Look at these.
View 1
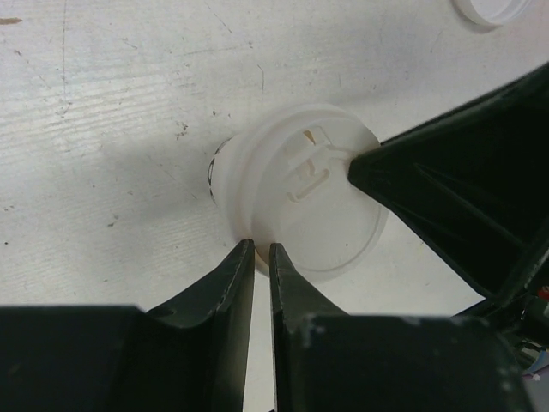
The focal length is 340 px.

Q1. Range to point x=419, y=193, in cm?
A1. 13 cm

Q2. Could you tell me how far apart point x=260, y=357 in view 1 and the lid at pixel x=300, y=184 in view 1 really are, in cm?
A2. 21 cm

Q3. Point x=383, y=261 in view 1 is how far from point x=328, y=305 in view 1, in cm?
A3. 27 cm

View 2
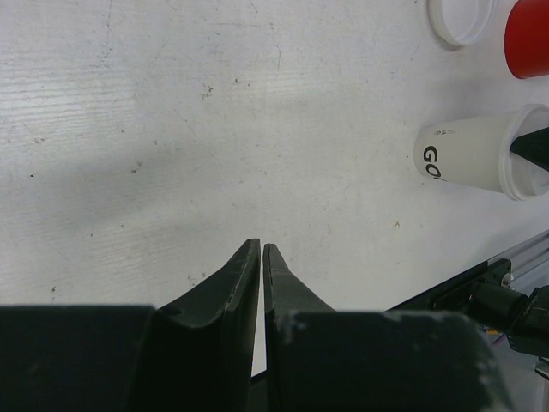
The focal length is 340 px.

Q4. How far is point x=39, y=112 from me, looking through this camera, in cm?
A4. 21 cm

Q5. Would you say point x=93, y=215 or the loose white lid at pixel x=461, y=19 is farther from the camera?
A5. the loose white lid at pixel x=461, y=19

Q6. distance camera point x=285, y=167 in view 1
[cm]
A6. 14 cm

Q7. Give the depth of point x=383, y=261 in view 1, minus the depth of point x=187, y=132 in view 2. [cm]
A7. 8 cm

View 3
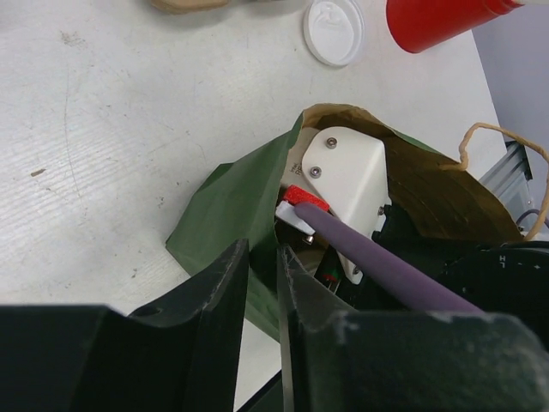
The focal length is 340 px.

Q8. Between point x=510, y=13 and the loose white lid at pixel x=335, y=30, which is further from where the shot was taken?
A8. point x=510, y=13

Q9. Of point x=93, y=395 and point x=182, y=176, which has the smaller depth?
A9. point x=93, y=395

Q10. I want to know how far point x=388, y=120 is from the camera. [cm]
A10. 52 cm

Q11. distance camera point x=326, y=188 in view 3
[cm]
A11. 16 cm

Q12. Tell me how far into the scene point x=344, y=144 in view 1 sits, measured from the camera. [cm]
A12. 15 cm

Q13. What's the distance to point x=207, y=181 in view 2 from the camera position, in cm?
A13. 27 cm

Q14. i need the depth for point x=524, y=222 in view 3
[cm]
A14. 72 cm

